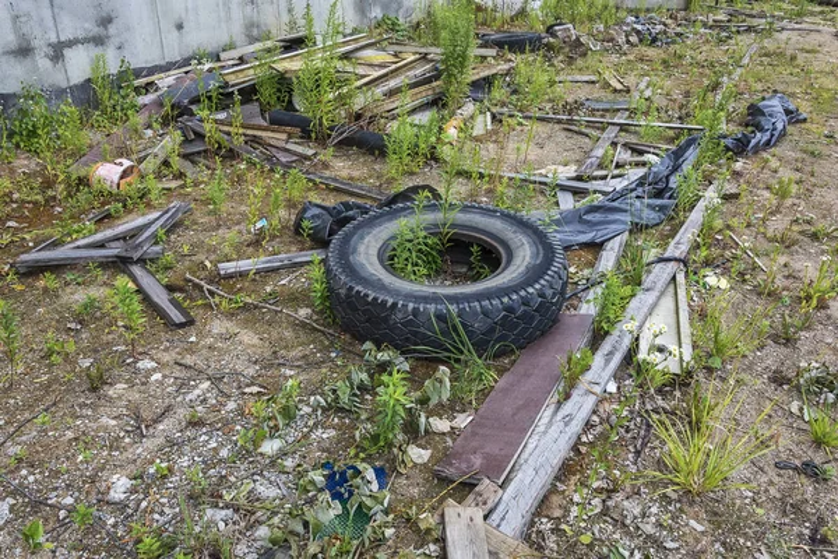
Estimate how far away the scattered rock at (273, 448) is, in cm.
289.8
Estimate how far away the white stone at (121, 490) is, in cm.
265.8
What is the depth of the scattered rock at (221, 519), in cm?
255.9
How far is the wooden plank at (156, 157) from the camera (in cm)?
580.3
